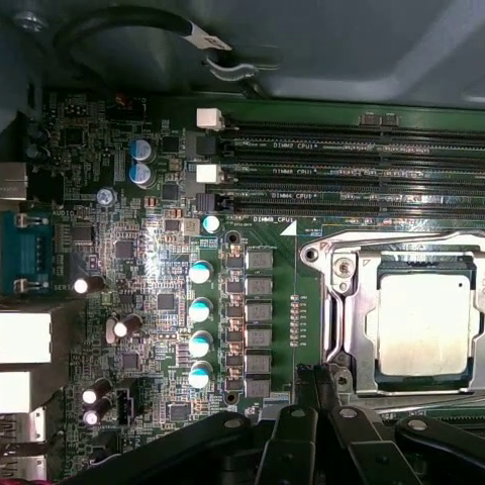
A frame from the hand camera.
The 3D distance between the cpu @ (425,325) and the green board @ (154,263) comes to 11 cm.
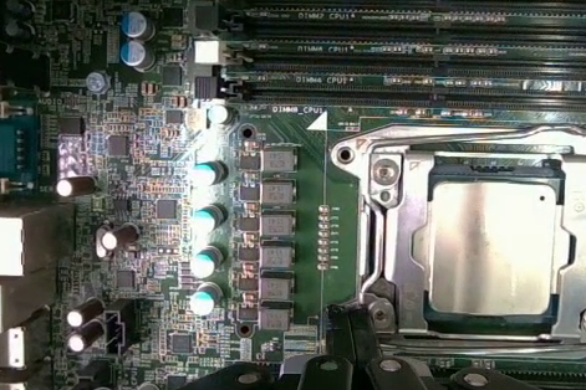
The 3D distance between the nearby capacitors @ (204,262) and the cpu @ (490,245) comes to 9 cm.
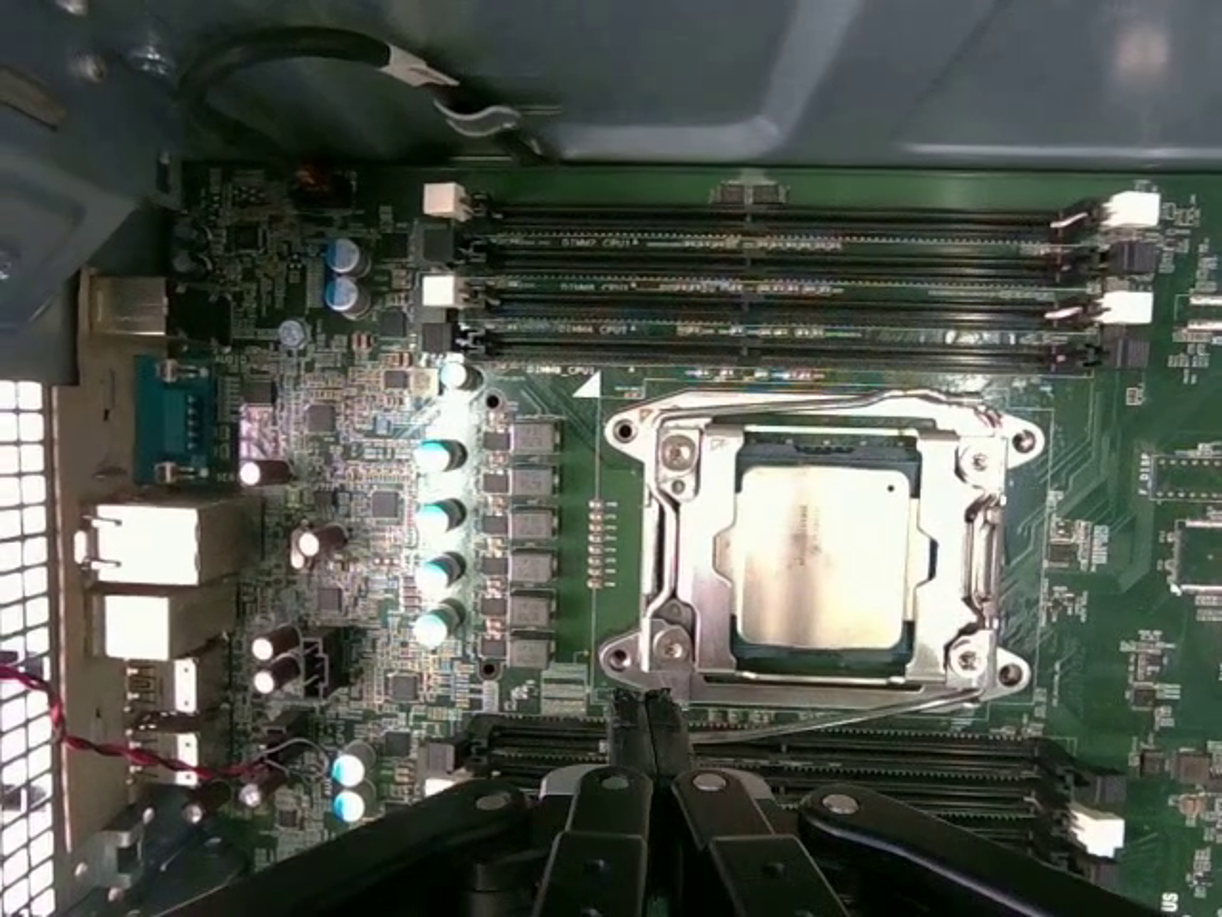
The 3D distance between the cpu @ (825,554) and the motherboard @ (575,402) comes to 7 cm.
